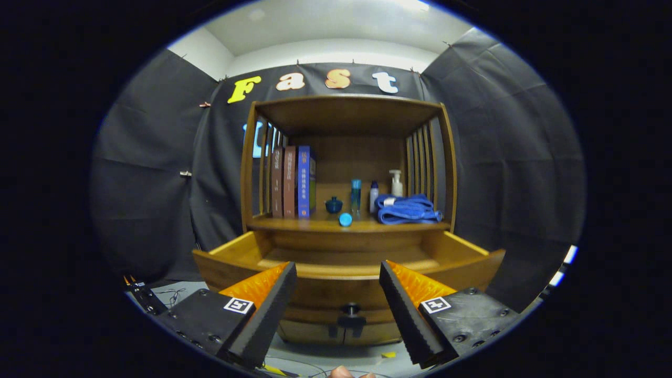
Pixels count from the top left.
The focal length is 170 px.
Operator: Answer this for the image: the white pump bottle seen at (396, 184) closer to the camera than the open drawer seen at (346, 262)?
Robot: no
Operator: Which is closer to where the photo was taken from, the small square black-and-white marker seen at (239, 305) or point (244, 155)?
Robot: The small square black-and-white marker seen at (239, 305) is closer to the camera.
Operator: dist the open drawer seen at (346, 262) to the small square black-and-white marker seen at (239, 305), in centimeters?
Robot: Looks like 39.3 cm.
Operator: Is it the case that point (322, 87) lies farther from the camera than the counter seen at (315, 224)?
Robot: yes
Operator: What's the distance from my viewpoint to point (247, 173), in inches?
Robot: It's 15.4 in away.
